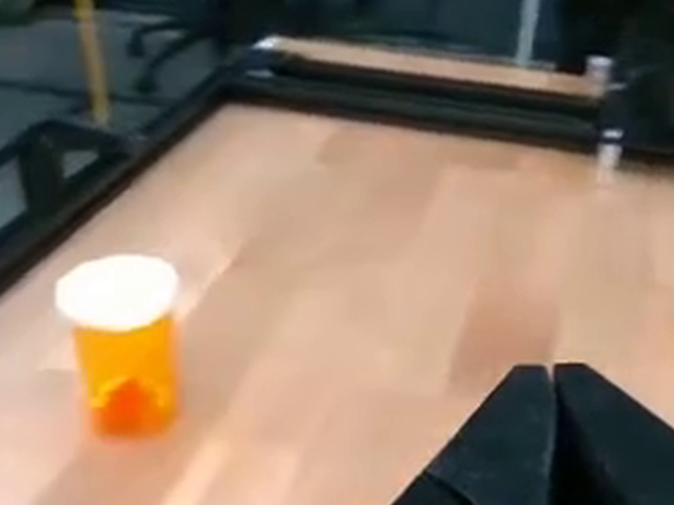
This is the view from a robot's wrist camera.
If this image were projected onto a see-through screen, is the white cap at (118, 287) on the left or right for viewers behind the screen?
=> Right.
Does the white cap at (118, 287) appear somewhere other than right of the photo's centre?
=> Yes.
